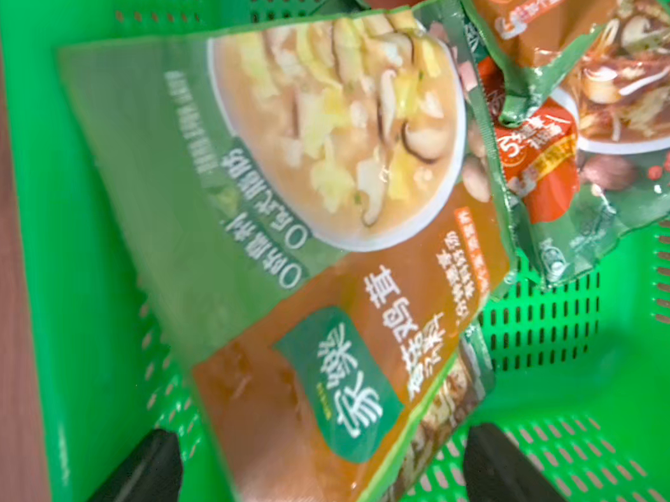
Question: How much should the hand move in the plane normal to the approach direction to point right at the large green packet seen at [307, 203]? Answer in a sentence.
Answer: To center the large green packet seen at [307, 203] on the tool axis, the gripper moves 1 centimeter left and 4 centimeters up.

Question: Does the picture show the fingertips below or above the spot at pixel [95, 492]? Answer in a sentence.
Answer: In the picture, the fingertips are above the spot at pixel [95, 492].

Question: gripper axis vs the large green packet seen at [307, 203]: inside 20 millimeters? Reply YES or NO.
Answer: NO.

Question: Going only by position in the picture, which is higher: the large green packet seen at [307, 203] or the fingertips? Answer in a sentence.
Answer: In the picture, the large green packet seen at [307, 203] appears higher than the fingertips.

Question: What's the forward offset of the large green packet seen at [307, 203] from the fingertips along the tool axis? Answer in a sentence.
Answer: In the gripper's forward direction, the gap from the tips to the large green packet seen at [307, 203] measures 3 centimeters.

